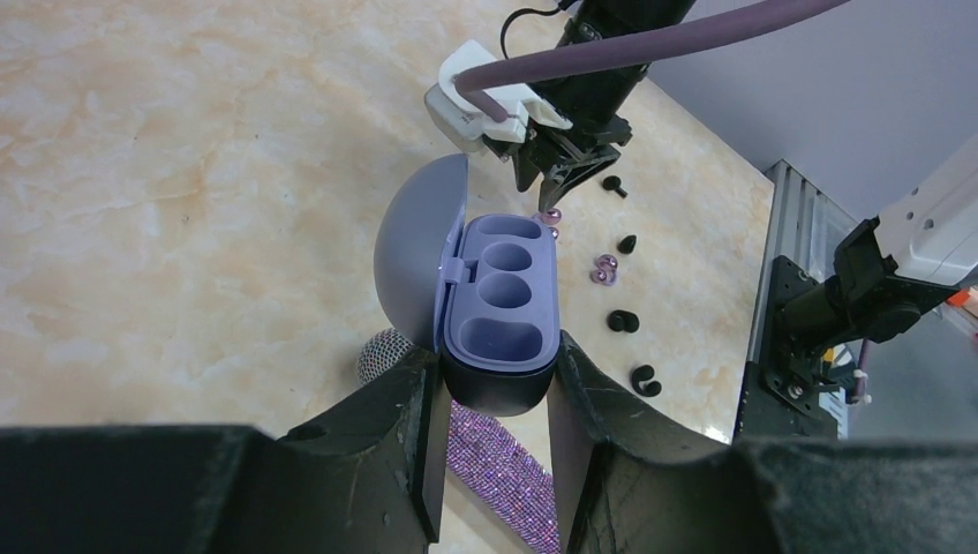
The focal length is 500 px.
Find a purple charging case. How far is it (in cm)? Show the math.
Position in the image: (463, 276)
Endpoints: (399, 191), (552, 374)
Apparent span = √((552 - 399)² + (374 - 191)²) = 239 px
True span ≈ 5.7 cm
Distance = focal length × true span / apparent span = 500 × 5.7 / 239 = 11.9 cm
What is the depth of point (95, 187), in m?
0.300
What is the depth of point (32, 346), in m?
0.252
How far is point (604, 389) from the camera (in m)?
0.096
